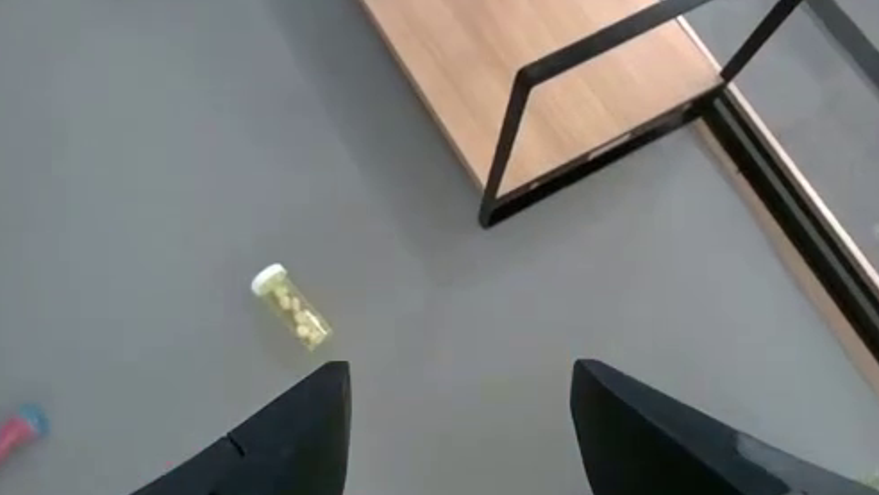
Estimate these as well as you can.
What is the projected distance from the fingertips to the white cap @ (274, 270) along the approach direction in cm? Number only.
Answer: 28.5
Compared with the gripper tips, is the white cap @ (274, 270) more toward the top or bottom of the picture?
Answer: top
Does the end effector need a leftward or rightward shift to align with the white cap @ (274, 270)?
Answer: left
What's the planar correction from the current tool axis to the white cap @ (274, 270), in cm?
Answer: left: 11.1, down: 7.0
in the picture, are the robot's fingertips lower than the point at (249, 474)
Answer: no
